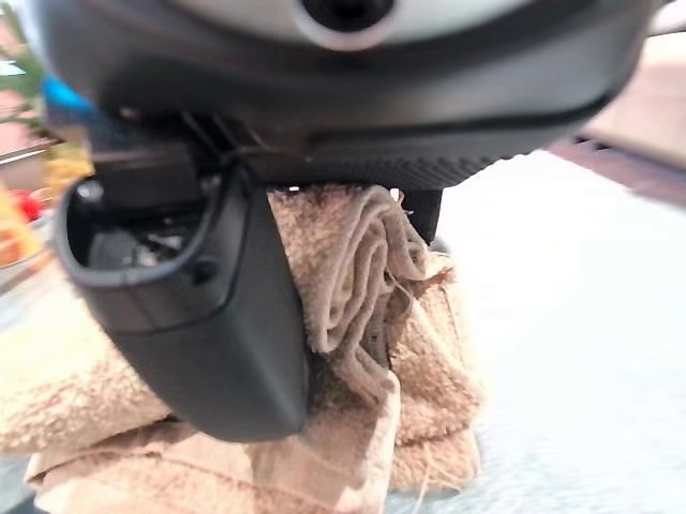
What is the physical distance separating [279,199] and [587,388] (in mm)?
146

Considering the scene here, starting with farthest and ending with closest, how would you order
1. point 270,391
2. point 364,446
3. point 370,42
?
point 364,446 → point 270,391 → point 370,42

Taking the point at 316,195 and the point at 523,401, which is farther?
the point at 523,401

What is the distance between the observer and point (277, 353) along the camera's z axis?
2.85 inches

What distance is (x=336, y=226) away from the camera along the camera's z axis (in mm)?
90

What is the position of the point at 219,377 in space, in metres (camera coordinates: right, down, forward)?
(-0.024, 0.022, 0.064)

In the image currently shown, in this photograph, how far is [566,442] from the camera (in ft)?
0.406

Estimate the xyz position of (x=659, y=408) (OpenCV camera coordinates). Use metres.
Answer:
(0.125, 0.055, 0.126)

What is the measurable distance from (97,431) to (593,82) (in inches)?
6.64

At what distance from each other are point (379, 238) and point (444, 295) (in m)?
0.041

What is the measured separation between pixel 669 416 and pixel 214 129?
7.13 inches

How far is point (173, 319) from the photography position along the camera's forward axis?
0.053 metres

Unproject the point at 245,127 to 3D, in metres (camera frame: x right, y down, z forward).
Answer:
(-0.016, -0.023, 0.054)

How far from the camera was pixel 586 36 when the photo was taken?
4.4 centimetres

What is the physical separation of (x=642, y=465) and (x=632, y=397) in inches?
1.05

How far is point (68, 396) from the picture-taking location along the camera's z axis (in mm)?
116

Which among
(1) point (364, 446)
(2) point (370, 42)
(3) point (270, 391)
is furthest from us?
(1) point (364, 446)

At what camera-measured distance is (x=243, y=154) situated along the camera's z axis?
0.062 meters

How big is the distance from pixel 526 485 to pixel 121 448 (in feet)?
0.493

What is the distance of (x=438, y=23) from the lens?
43mm

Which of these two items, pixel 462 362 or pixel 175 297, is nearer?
pixel 175 297

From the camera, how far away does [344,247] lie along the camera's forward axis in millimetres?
88

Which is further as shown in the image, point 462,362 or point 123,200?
point 462,362
